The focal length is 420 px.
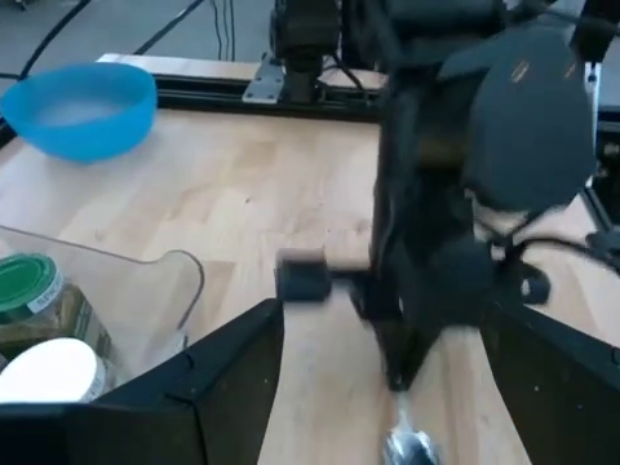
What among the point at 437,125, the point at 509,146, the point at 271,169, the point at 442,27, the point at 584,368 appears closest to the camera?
the point at 584,368

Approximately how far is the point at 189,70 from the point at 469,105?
0.632 metres

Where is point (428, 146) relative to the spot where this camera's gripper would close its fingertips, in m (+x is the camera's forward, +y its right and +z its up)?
(0.082, 0.036, 0.060)

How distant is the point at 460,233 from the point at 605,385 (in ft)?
0.545

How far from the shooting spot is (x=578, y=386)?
0.215 feet

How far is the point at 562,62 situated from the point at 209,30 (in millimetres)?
3459

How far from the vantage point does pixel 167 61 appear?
2.407ft

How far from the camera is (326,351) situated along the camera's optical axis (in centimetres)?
33.2

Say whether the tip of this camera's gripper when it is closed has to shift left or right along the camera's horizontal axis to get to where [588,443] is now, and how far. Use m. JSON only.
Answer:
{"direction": "right", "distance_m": 0.027}

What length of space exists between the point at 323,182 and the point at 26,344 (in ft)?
1.066

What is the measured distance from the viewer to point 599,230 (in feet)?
1.397

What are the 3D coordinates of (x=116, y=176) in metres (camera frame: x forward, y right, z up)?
(0.509, -0.226, 0.066)

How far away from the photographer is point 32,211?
0.465m

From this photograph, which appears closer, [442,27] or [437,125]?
[437,125]

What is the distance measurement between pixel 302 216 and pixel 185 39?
3.070m

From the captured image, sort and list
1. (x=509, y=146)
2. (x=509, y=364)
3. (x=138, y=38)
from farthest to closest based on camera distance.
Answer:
(x=138, y=38)
(x=509, y=146)
(x=509, y=364)

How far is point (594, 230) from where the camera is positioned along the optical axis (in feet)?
1.397

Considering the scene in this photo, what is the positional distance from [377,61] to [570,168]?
10.7 centimetres

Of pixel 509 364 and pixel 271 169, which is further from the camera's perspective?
pixel 271 169

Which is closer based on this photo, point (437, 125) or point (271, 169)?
point (437, 125)

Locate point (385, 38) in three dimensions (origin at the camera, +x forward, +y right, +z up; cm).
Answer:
(21.0, 3.8, 9.9)

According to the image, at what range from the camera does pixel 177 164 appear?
525 millimetres

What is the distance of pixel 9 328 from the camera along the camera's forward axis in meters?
0.245

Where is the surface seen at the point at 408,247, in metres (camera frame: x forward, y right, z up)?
(0.227, 0.054, -0.008)

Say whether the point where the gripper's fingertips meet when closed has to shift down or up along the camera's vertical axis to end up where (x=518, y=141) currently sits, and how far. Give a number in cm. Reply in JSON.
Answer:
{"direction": "up", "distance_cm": 5.6}

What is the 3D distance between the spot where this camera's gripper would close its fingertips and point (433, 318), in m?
0.109

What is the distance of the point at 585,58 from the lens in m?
0.492
